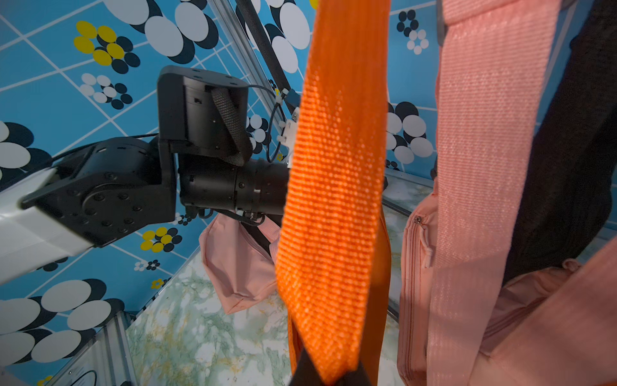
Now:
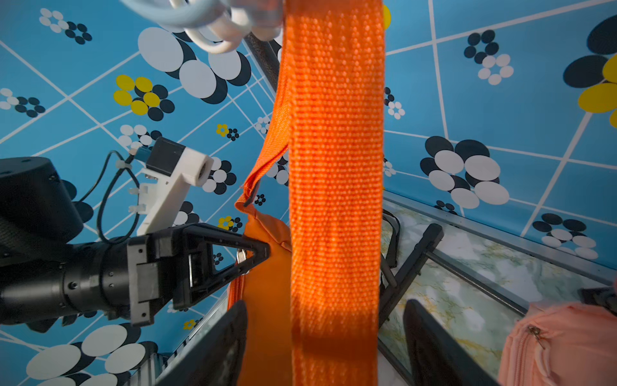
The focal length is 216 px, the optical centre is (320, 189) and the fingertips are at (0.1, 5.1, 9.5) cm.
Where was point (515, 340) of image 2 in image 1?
[409, 230]
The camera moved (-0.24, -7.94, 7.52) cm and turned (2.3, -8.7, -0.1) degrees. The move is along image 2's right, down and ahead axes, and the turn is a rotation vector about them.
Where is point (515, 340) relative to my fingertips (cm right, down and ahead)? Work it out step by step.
Match in image 1: (409, 230)
Lens distortion: small
With the camera's turn undone = (409, 230) rotated by (-2.3, 8.7, 0.1) degrees = (451, 243)
Disparity in y = 243 − 340 = -97 px
Pixels from centre = 243 − 189 = 54 px
Depth = (focal length × move down − pixels from centre × move ahead) ÷ disparity = (216 × (-7.94) − 54 × 7.52) ÷ (-97) = (-1715.04 − 406.08) ÷ (-97) = -2121.12 ÷ (-97) = 21.9 cm
Right of the camera ≈ 19.9 cm
Down from the camera ≈ 14.4 cm
Offset = (right, down, depth) − fingertips = (19.9, 14.4, 21.9) − (0.1, 5.1, 9.5) = (19.8, 9.3, 12.4) cm
Between the fingers? no
